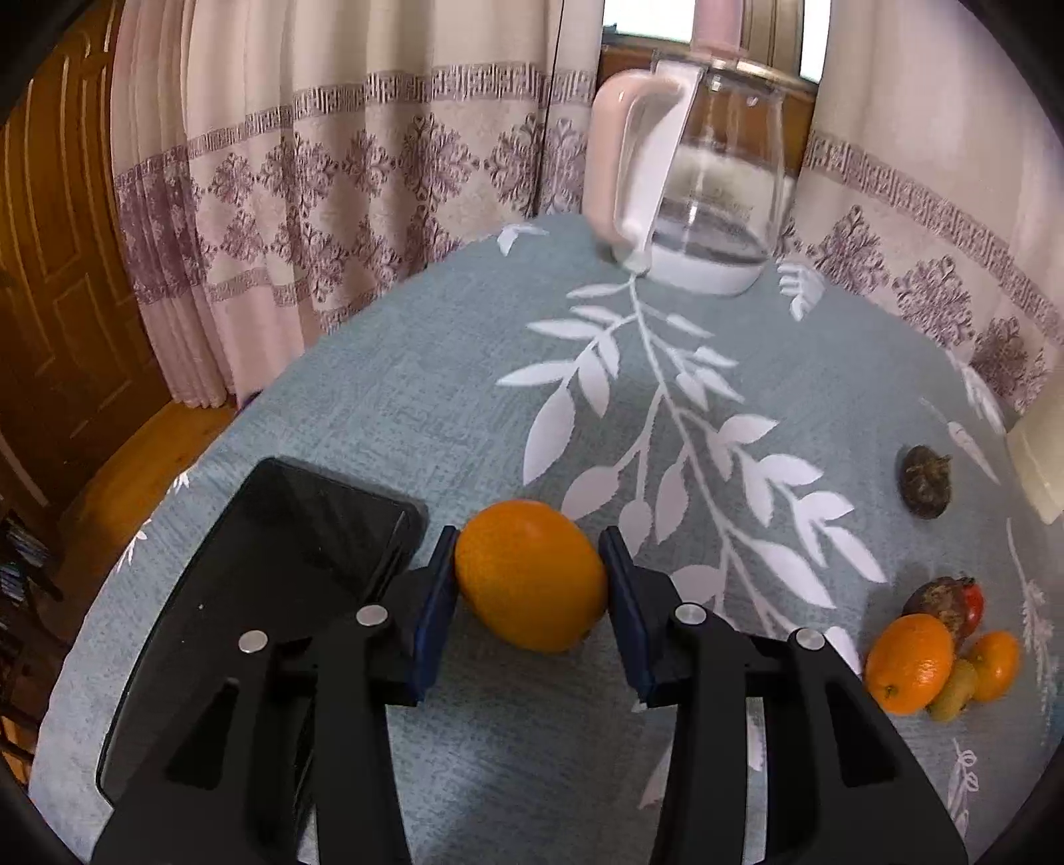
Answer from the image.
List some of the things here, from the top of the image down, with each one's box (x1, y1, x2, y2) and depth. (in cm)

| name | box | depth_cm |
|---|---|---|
| glass electric kettle | [583, 55, 784, 295] | 24.3 |
| black tray | [96, 458, 426, 804] | 11.9 |

